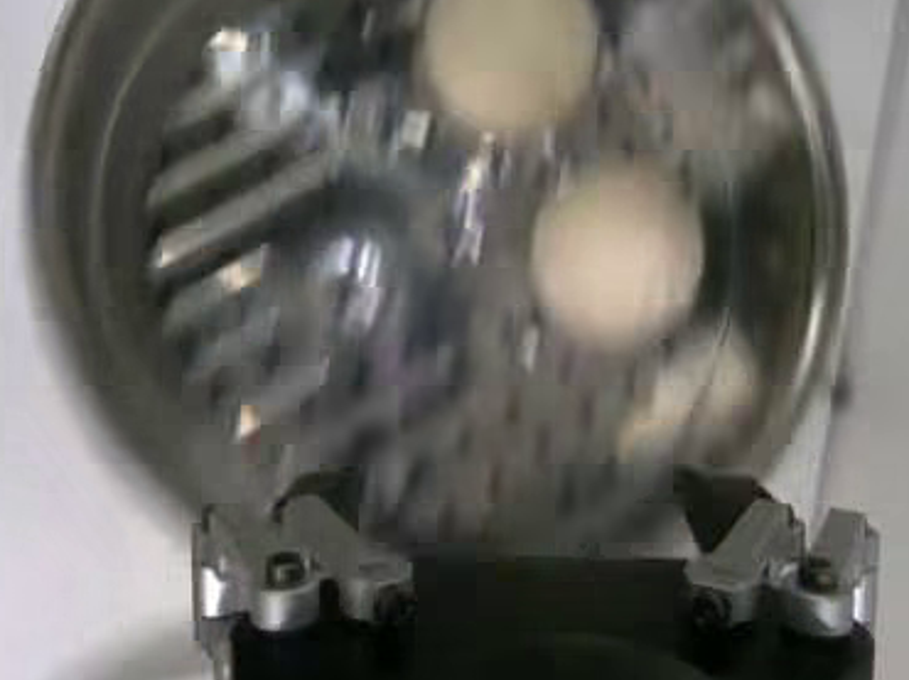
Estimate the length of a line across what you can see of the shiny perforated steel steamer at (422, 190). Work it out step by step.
True span ≈ 28.8 cm
Endpoints: (30, 190), (841, 190)
Apparent span = 841 − 30 = 811 px
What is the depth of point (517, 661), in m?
0.13
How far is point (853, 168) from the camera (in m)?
0.58
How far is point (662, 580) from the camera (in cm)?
16.1
